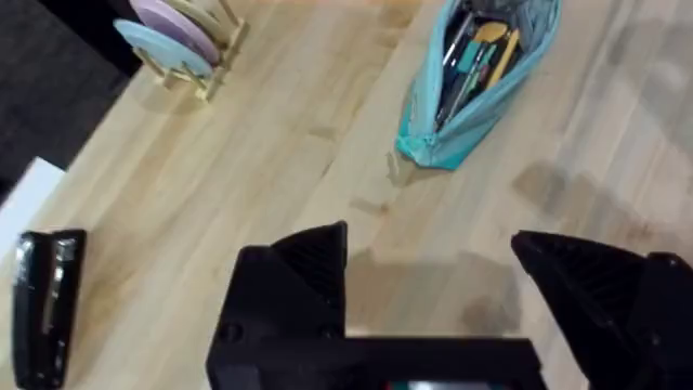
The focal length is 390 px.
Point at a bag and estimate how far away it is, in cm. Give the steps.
Position in the image: (433, 146)
Edges: (424, 58), (513, 93)
Size in the image = sqrt((513 - 424)^2 + (93 - 58)^2) = 96 px
Physical size ≈ 9.5 cm
Distance from the camera = focal length * physical size / size in the image = 390 * 9.5 / 96 = 38.6 cm
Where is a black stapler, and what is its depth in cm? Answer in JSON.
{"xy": [47, 303], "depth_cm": 44.5}
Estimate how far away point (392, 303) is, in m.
0.42
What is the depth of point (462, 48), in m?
0.45
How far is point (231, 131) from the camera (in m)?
0.51
